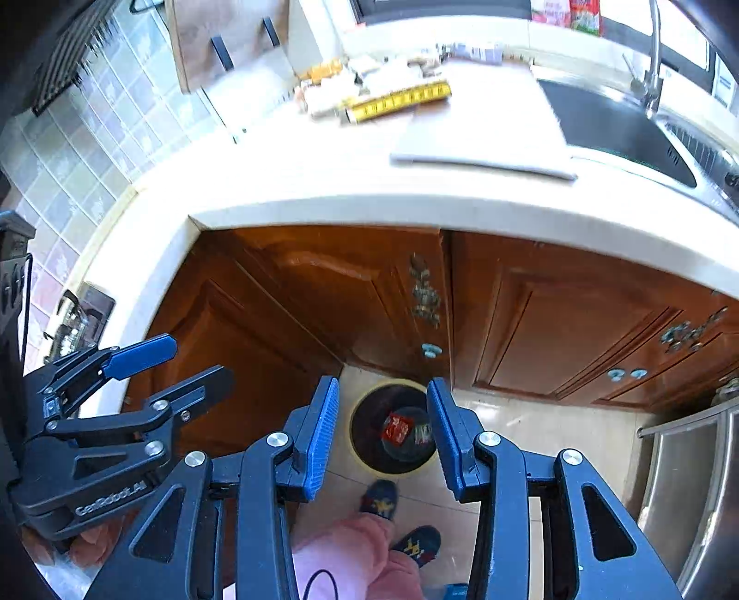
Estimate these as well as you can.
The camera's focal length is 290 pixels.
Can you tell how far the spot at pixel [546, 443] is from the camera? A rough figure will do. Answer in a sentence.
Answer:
That's 84 centimeters.
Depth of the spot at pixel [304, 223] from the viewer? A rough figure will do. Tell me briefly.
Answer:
Looks like 36 centimeters.
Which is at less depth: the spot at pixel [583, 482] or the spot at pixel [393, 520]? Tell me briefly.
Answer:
The spot at pixel [583, 482].
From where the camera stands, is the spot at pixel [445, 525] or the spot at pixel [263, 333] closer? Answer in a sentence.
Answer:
The spot at pixel [263, 333] is closer.
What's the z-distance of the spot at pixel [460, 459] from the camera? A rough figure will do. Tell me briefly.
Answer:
Close to 7 centimeters.
